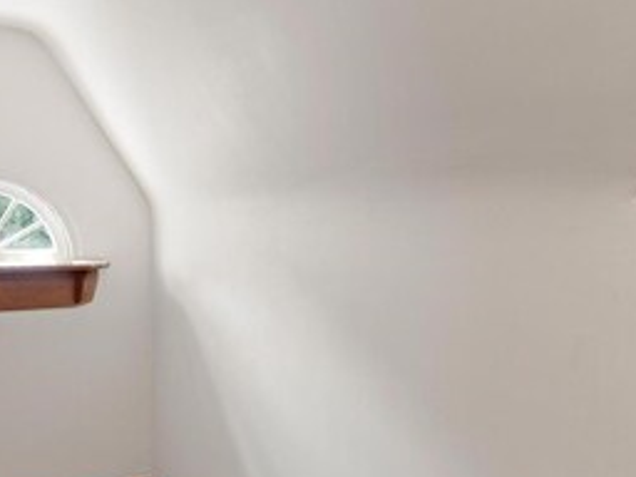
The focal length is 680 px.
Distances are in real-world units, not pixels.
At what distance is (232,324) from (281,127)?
0.98 metres

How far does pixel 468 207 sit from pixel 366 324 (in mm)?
473

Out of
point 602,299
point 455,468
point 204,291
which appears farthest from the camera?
point 204,291

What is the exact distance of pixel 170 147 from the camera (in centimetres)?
253

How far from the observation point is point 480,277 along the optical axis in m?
1.47

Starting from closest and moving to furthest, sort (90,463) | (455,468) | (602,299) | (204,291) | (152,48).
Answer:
(602,299)
(455,468)
(152,48)
(204,291)
(90,463)

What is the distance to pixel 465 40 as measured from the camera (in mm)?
1190

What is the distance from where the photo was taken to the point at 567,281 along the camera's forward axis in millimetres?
1306

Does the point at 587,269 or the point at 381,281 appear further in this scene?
the point at 381,281

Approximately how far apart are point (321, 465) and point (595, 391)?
976mm

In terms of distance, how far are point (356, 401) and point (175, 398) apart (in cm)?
150

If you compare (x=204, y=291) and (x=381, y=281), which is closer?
(x=381, y=281)

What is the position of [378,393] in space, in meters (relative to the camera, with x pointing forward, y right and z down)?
(1.77, 0.14, 0.39)

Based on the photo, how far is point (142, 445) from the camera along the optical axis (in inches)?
133

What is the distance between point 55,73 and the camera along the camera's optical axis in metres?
3.04

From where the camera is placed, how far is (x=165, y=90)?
7.06 ft

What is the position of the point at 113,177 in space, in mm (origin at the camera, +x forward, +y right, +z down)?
(3212, -1008, -300)

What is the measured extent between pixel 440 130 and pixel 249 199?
1.01m

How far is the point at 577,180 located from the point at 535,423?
1.58 ft

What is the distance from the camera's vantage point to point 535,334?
1369mm

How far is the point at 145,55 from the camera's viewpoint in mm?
2059

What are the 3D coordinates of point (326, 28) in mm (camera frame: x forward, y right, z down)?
(1366, 13, -429)
